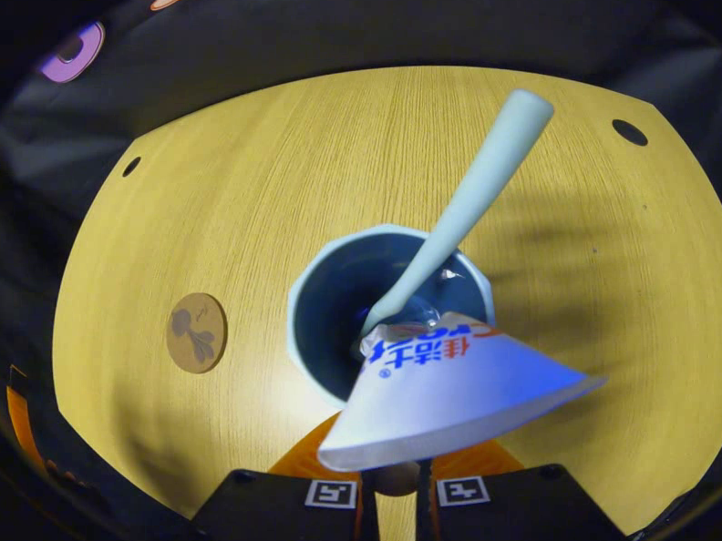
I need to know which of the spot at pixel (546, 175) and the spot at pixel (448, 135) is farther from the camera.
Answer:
The spot at pixel (448, 135).
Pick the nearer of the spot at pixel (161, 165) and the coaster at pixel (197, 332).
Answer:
The coaster at pixel (197, 332).
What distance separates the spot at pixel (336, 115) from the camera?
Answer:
~314 millimeters.
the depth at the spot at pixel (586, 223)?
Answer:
~193 millimeters.
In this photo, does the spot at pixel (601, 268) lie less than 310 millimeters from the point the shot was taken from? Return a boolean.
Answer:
True
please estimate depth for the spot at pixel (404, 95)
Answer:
~304 millimeters.
